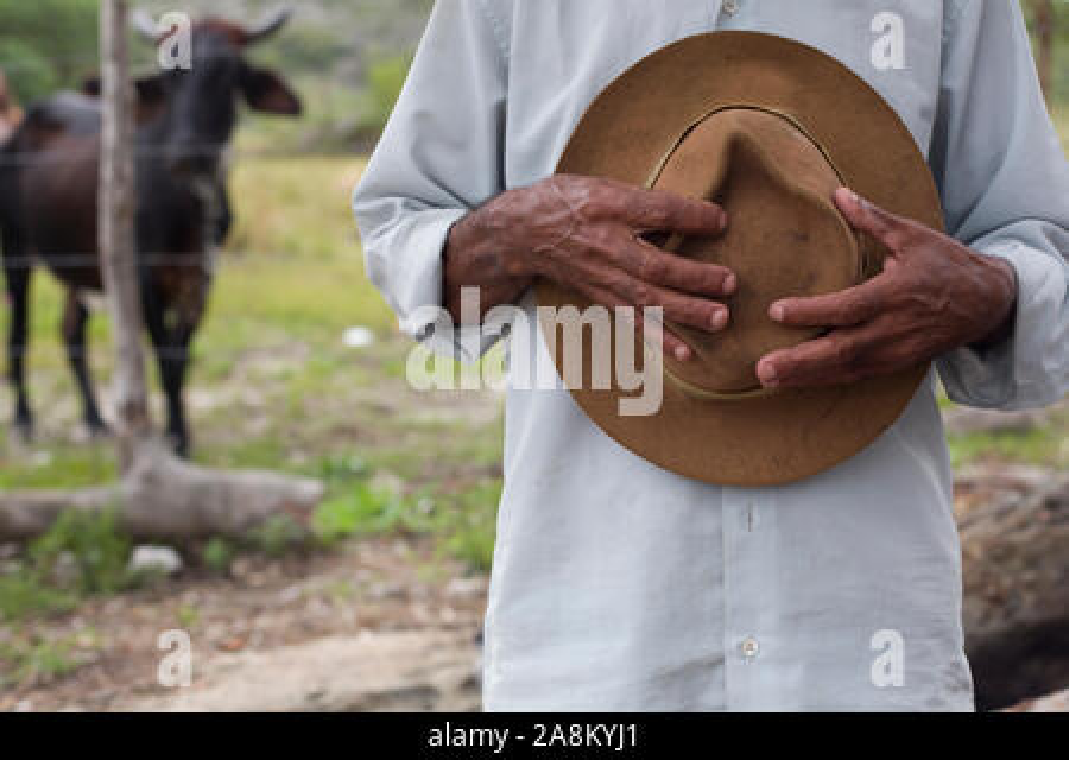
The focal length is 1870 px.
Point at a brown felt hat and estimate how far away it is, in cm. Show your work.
Pixel: (770, 241)
Opposite edges: (751, 36), (751, 483)
Size in pixels = 483 - 36 = 447 px
True size ≈ 32.0 cm
Distance from the camera = focal length · true size / size in pixels = 1870 · 32.0 / 447 = 133.9 cm
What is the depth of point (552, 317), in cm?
135.2
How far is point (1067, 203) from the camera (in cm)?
139.8
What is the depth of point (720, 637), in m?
1.340
